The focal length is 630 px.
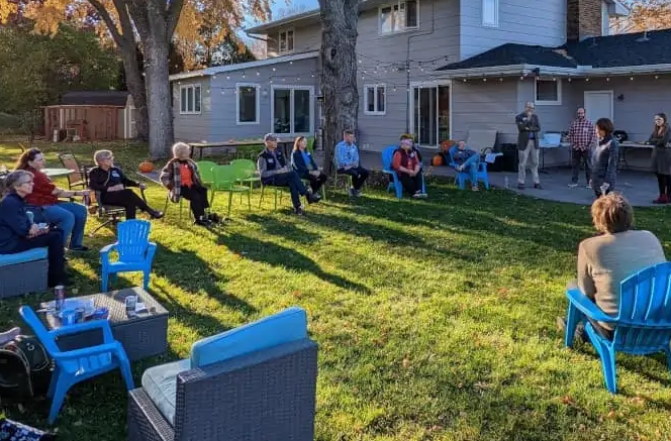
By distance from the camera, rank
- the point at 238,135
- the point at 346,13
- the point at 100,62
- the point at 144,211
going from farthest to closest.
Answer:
the point at 100,62, the point at 238,135, the point at 346,13, the point at 144,211

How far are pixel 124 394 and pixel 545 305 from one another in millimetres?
3331

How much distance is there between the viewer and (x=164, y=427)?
269cm

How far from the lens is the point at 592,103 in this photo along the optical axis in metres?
15.9

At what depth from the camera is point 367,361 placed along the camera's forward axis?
13.7 ft

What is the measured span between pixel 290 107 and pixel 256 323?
19213 mm

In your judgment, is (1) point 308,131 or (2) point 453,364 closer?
(2) point 453,364

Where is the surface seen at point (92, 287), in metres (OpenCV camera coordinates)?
(-2.27, 0.62, 5.93)

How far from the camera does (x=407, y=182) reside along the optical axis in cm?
1106

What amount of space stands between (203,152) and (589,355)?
1648 cm

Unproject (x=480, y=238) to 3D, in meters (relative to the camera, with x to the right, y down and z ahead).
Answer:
(1.76, 0.22, 7.70)

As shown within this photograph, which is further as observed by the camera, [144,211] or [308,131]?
[308,131]

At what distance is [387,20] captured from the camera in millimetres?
19028

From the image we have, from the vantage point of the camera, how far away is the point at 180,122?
73.3ft

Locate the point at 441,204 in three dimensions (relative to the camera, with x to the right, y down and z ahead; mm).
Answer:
(1691, -261, 10116)

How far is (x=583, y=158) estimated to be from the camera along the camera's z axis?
468 inches

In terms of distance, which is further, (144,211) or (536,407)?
(144,211)

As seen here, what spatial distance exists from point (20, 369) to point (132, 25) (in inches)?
909

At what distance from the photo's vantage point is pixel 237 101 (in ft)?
66.3

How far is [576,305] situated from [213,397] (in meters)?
2.43

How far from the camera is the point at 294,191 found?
378 inches

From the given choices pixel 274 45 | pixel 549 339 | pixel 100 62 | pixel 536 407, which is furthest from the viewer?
pixel 100 62

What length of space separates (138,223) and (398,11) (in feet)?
47.8
